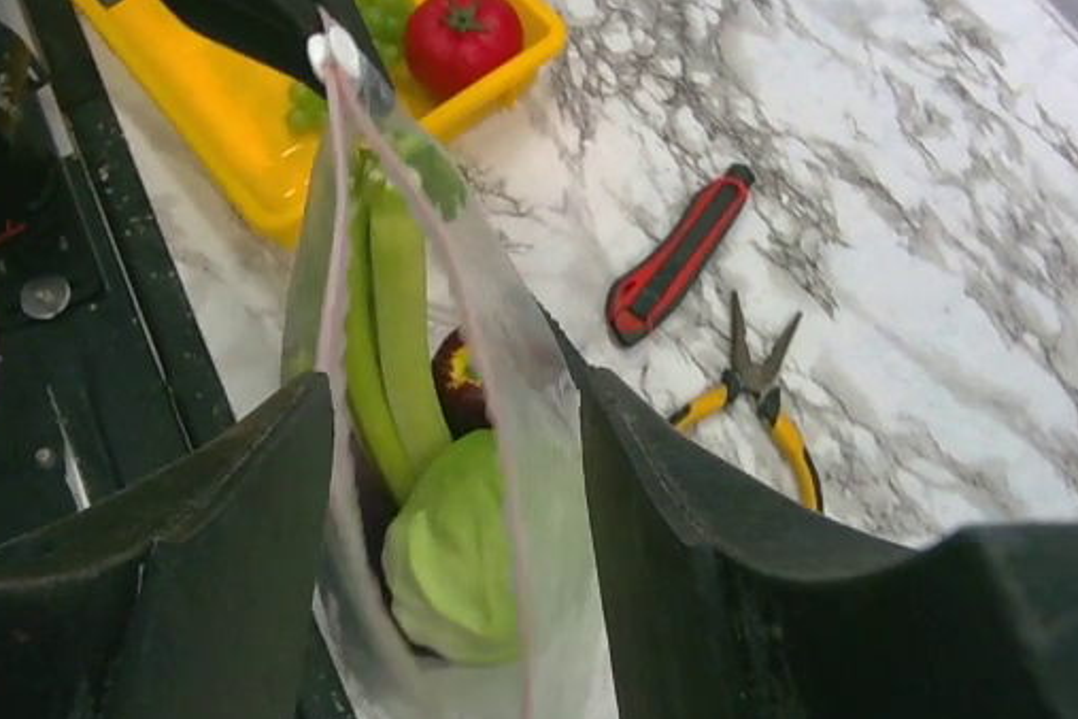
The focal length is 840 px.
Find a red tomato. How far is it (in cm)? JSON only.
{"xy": [466, 30], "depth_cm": 54.7}
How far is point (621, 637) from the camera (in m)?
0.102
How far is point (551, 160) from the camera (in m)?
0.589
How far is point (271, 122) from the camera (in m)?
0.586
